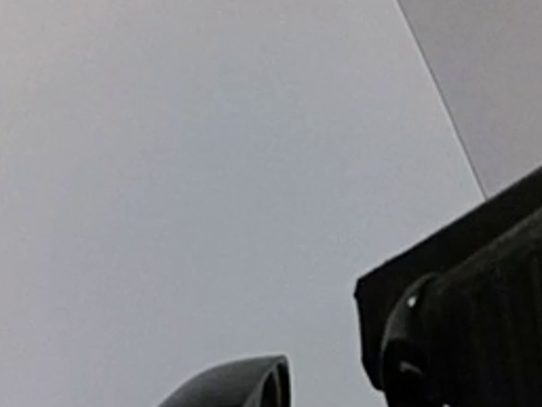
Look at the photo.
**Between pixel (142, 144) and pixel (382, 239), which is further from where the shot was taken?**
Pixel (382, 239).

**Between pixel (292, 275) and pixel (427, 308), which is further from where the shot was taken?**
Pixel (292, 275).

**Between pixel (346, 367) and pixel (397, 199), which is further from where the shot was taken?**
Pixel (397, 199).

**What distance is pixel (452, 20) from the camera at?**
99.2 cm.

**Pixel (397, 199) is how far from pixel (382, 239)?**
6.6 cm.

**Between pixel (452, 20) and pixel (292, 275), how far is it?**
46.0 cm.

